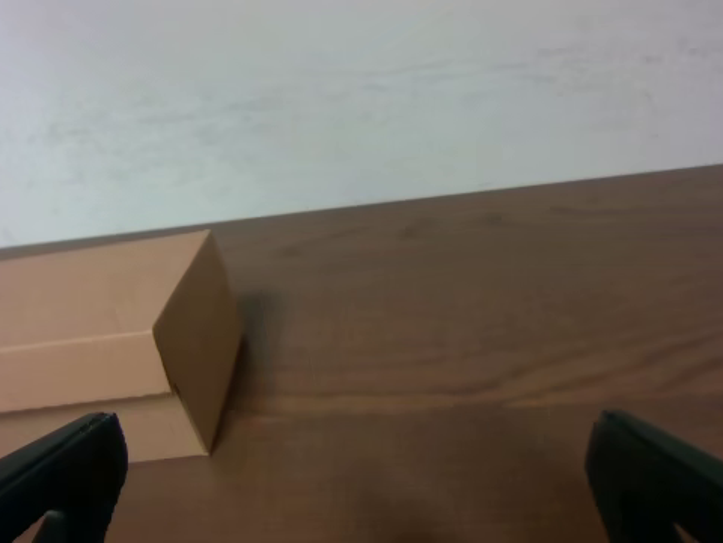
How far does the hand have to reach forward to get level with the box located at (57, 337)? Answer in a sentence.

The box located at (57, 337) lies ahead of the gripper tips, along the gripper axis, by 15.3 centimeters.

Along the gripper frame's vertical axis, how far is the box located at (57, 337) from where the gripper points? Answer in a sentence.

The gripper's vertical error to the box located at (57, 337), expressed in its own frame, is 7.2 centimeters down.

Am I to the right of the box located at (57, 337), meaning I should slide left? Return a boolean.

True

